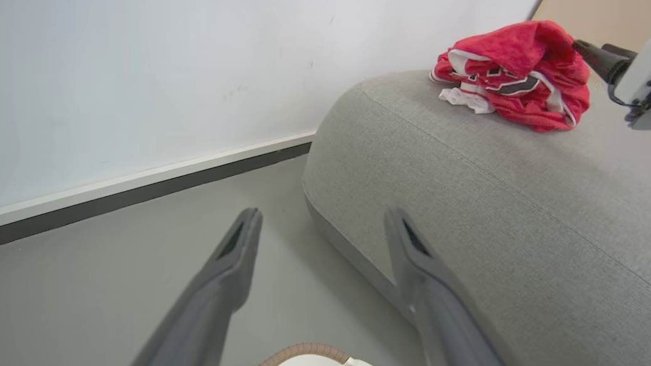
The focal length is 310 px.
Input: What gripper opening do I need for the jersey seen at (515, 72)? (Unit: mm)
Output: About 118 mm.
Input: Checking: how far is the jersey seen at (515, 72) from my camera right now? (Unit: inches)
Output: About 14.1 in.
